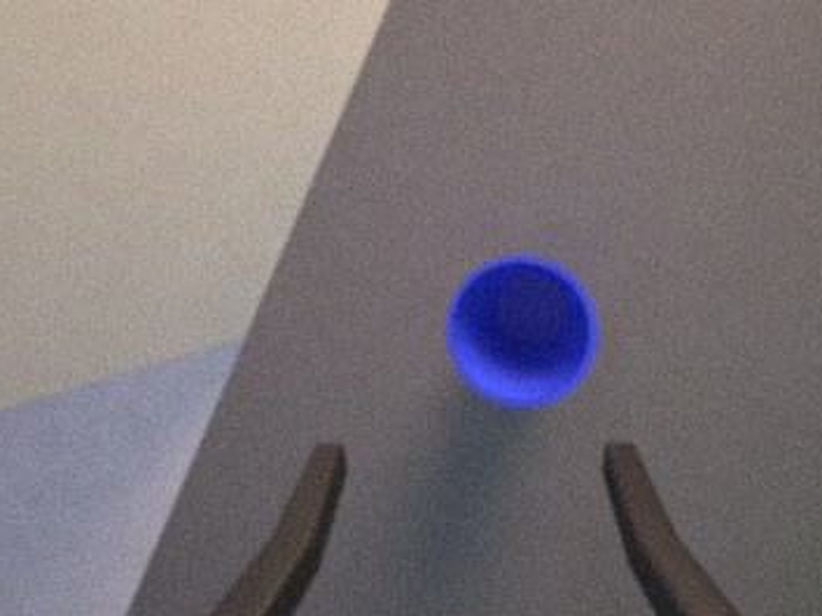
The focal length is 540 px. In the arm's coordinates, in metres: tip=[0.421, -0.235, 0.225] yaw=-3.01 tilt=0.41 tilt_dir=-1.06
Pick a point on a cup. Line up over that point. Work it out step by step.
Cup: pixel (521, 330)
Going straight down, the gripper lands at: (523, 339)
Error right in the image ≈ -0.001 m
Error up in the image ≈ 0.006 m
Image right, in the arm's axes = (cos(yaw), sin(yaw)) = (cos(-3.01), sin(-3.01)) = (-0.991, -0.131)
Image up, in the arm's axes = (-sin(yaw), cos(yaw)) = (0.131, -0.991)
Move = error right × image right + error up × image up = -0.001 × (-0.991, -0.131) + 0.006 × (0.131, -0.991) = (0.002, -0.006) m
Goal = tip + move = (0.421, -0.235) + (0.002, -0.006) = (0.423, -0.241) m
Length of the move = √(0.002² + (-0.006)²) = 0.006 m
Lined up before moving (within 0.02 m)? 0.006 < 0.02, so yes
